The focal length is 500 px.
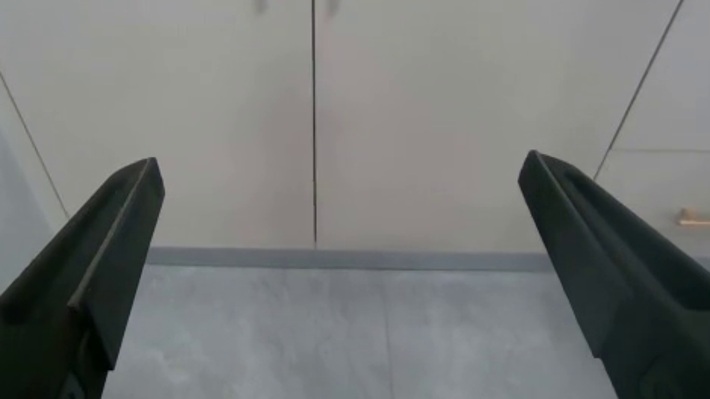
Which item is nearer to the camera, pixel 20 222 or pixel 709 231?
pixel 20 222

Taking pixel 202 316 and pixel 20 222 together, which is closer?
pixel 20 222

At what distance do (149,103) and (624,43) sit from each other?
0.58m

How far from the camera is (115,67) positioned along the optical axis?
575mm

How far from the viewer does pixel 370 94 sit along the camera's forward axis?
24.97 inches

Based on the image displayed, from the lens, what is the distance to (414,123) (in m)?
0.67

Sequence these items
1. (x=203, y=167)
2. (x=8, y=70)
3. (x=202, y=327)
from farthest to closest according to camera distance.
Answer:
(x=202, y=327), (x=203, y=167), (x=8, y=70)

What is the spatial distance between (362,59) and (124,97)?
0.30m

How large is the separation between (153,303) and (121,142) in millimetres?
346

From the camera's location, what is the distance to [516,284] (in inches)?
37.68

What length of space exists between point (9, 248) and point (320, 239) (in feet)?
1.51

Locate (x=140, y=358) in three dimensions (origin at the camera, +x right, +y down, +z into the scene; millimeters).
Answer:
(-357, 266, 791)

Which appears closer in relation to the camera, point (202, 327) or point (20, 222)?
point (20, 222)

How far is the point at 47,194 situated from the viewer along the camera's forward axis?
0.70 meters

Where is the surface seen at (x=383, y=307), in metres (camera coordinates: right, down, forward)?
(0.050, 0.197, 0.908)

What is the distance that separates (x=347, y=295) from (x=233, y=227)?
0.843 feet

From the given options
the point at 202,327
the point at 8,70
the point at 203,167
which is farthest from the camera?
the point at 202,327

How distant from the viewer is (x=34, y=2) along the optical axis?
0.51 metres

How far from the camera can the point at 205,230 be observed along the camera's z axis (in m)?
0.79

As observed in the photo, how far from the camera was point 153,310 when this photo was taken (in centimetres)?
85.7

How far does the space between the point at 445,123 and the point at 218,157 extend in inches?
12.48

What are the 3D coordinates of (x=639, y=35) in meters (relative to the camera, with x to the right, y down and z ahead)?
(0.330, -0.192, 0.603)

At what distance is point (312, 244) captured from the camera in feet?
2.75
